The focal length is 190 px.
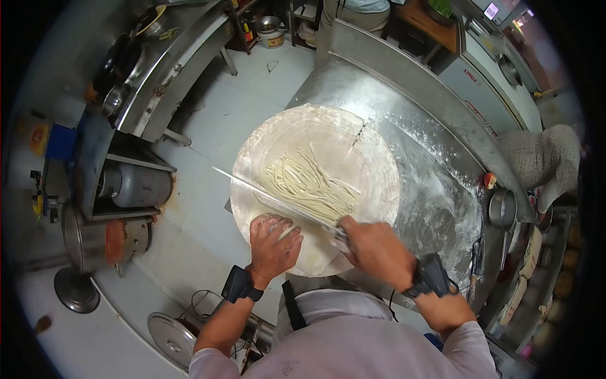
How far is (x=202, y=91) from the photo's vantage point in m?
1.335

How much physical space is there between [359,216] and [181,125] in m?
1.553

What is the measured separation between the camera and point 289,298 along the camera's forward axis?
1.549 feet

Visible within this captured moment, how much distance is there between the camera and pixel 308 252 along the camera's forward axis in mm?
379

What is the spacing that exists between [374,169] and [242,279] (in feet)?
1.152

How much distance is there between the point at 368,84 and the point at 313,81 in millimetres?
172

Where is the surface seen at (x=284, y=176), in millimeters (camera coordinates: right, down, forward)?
(-24, -36, 389)

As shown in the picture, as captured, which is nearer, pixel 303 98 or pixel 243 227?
pixel 243 227

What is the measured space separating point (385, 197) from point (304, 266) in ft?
0.758

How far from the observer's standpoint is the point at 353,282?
500 millimetres

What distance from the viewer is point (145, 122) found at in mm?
730

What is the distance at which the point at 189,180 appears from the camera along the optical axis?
52.33 inches

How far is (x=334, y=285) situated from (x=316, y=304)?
0.423 feet

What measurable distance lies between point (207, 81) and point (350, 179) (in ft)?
5.202

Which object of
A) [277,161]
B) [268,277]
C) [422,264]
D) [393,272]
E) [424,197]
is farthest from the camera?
[424,197]

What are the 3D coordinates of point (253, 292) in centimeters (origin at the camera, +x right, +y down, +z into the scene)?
(-8.4, 19.0, 33.7)

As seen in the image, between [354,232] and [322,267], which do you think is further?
[322,267]

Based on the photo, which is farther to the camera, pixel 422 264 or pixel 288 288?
pixel 288 288

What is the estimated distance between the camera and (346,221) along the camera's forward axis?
0.885 ft

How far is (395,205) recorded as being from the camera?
0.397 m

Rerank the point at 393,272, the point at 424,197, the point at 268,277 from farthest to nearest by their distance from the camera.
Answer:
1. the point at 424,197
2. the point at 268,277
3. the point at 393,272

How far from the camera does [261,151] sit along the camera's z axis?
0.408 meters

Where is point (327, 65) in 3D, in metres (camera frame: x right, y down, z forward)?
(0.098, -0.406, 0.511)
